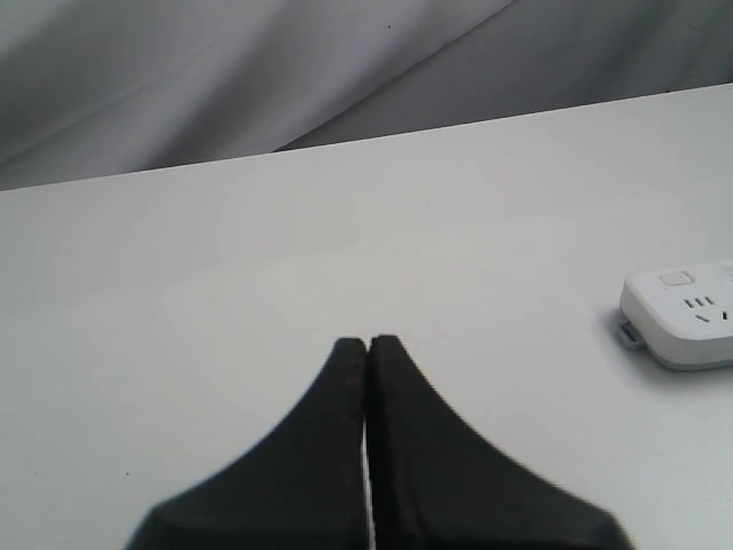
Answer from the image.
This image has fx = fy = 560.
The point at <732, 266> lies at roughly 37.3 cm from the camera.
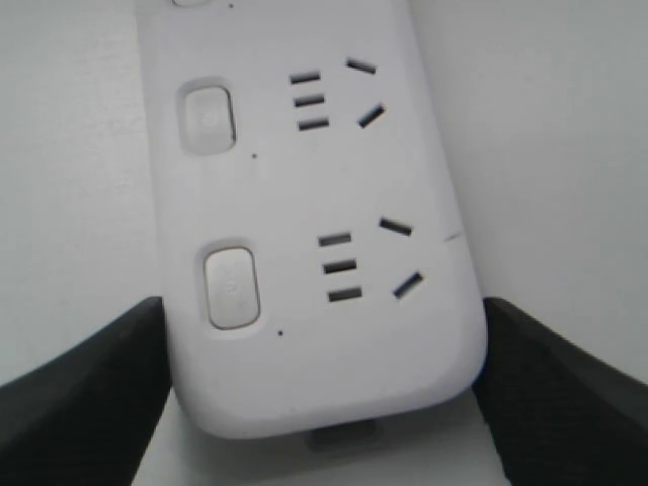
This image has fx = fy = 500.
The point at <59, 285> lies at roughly 14.6 cm from the camera.
